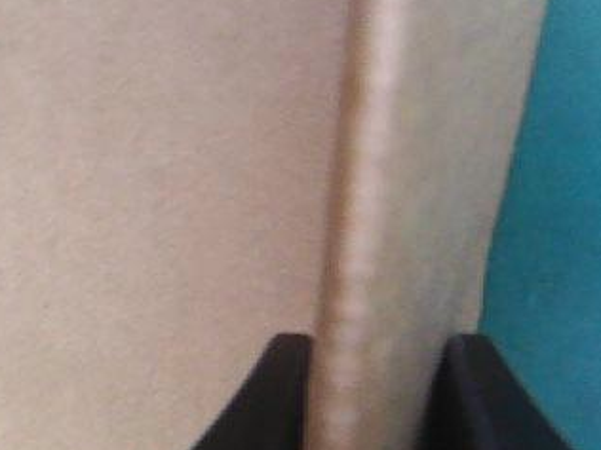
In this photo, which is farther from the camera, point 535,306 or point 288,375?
point 535,306

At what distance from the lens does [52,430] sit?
0.21 meters

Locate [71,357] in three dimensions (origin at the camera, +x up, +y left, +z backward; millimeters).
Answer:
(-28, 48, -204)

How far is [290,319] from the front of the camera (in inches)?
7.15

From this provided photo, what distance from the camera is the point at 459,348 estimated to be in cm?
11.3

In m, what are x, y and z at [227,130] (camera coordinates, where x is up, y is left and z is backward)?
(0.018, 0.014, -0.177)

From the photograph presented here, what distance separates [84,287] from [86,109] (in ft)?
0.12

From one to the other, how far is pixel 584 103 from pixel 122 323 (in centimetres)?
10.2

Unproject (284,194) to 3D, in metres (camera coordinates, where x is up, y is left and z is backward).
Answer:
(0.006, 0.003, -0.176)

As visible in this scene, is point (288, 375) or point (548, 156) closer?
point (288, 375)

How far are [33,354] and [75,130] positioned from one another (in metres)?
0.05

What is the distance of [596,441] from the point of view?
0.567 ft

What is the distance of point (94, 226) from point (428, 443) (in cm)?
9.7

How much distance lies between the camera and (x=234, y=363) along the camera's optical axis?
0.623 ft

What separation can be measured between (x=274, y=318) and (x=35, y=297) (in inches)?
2.10

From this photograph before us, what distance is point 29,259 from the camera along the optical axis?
7.85 inches

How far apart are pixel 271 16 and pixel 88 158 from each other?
0.159 feet

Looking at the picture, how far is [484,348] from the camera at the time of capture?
114 millimetres

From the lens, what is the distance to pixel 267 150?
0.18 meters

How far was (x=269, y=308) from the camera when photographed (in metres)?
0.18
